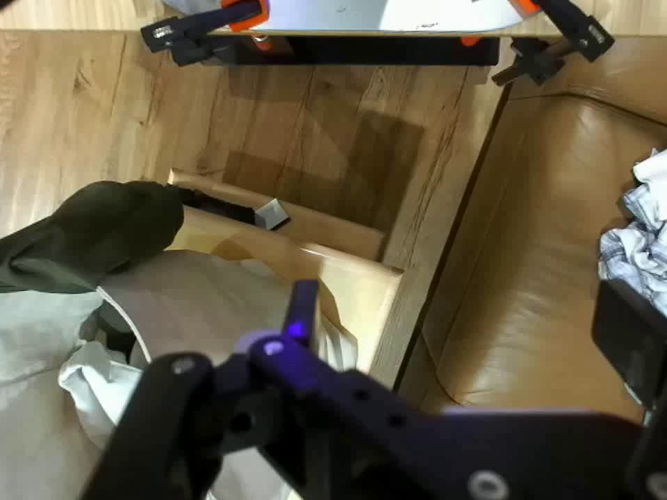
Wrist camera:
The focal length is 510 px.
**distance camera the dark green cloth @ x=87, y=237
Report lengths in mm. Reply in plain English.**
563 mm from the camera.

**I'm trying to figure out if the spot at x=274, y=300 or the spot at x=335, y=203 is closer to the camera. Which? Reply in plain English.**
It's the spot at x=274, y=300.

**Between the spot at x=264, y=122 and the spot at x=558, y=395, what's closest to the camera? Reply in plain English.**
That would be the spot at x=558, y=395.

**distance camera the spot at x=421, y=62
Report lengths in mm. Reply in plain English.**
I'd say 1141 mm.

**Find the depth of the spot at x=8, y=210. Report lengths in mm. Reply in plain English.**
Depth: 1331 mm.

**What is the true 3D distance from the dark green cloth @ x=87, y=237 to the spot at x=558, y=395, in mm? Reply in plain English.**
Somewhere around 809 mm.

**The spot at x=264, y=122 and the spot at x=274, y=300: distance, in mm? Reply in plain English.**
Estimated: 625 mm.

